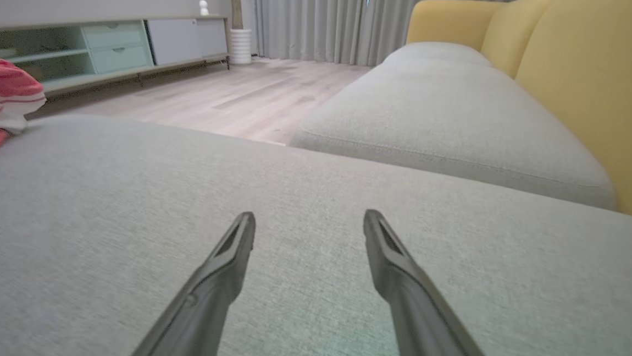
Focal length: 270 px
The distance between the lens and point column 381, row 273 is 3 inches.
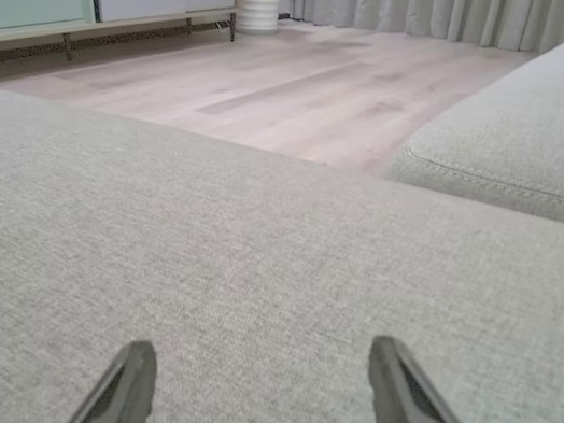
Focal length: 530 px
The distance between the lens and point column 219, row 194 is 9 inches.
